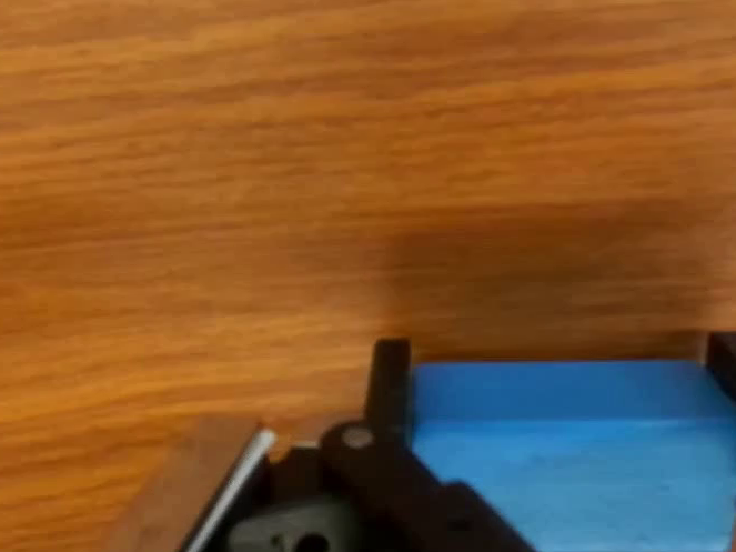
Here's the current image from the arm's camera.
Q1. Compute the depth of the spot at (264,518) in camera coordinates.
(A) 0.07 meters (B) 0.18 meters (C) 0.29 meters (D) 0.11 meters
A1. D

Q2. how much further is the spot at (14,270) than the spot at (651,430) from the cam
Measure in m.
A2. 0.04 meters

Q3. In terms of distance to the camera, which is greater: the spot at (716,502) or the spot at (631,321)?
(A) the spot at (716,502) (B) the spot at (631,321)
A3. B

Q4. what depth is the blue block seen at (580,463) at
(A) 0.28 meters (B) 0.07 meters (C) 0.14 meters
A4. C

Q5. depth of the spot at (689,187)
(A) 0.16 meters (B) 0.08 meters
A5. A

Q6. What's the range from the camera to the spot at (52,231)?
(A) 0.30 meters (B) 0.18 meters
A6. B

